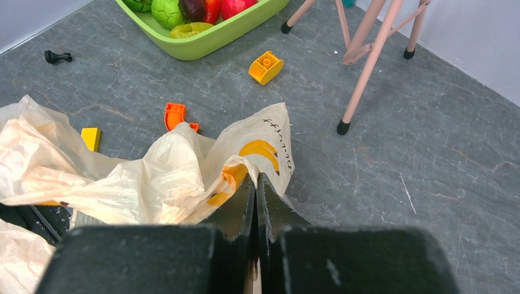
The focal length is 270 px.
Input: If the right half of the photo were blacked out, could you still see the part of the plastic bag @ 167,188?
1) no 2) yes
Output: 2
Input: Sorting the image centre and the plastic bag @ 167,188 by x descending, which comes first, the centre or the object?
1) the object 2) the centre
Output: 2
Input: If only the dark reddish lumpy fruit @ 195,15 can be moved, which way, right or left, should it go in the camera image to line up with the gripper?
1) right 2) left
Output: 1
